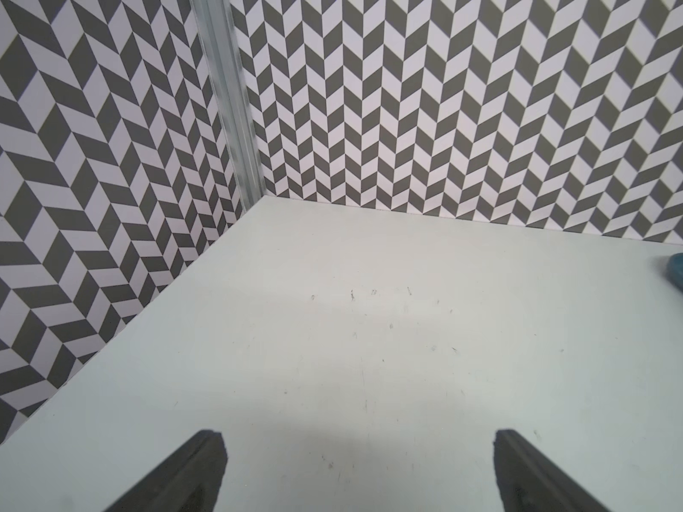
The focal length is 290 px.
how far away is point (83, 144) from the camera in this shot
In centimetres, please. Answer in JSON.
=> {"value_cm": 26.0}
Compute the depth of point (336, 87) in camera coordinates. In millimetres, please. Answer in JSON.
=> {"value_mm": 409}
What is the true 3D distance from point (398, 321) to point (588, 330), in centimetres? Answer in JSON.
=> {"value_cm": 17.7}
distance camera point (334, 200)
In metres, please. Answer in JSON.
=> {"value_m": 0.507}
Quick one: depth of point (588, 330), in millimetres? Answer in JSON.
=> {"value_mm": 281}
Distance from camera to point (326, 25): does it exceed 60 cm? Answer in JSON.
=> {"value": false}
